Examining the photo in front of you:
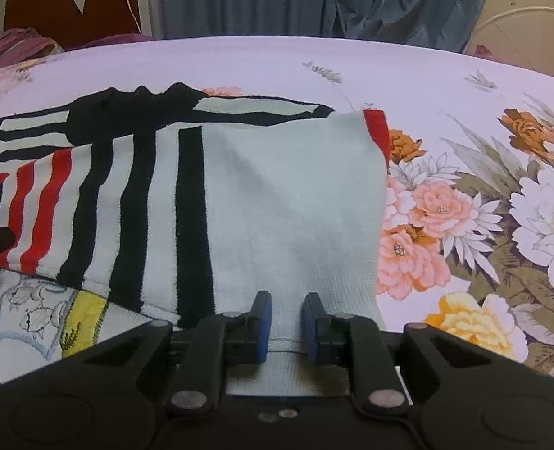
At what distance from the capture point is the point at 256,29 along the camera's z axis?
131.0 cm

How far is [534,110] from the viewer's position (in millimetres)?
327

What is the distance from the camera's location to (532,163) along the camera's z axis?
0.823 ft

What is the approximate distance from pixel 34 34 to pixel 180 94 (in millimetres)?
1562

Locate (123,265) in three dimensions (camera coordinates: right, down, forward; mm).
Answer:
(-84, 22, 169)

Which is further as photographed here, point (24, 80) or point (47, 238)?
point (24, 80)

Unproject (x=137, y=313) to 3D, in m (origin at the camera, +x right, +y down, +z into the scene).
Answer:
(-0.069, 0.043, 0.152)

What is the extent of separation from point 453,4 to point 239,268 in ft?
4.822

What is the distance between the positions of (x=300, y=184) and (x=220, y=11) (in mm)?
1419

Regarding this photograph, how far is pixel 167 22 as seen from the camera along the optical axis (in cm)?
129.2

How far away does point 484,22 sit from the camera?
3.733 ft

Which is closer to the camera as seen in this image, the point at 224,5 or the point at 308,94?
the point at 308,94

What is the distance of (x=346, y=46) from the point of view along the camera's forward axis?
0.418 meters

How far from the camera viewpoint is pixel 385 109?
0.993 feet

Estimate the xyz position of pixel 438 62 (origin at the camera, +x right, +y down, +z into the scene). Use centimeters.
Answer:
(22.8, -23.2, 39.9)

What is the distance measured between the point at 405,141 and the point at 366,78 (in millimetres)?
126

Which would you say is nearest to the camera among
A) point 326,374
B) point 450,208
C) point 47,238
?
point 326,374

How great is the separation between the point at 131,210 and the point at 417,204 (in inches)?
7.38

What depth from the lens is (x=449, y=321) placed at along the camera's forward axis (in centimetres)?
15.7

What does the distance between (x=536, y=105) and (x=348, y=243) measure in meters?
0.395

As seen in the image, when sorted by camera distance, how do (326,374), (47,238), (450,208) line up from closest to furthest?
(326,374), (47,238), (450,208)

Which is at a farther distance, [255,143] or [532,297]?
[255,143]

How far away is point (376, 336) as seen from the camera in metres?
0.086
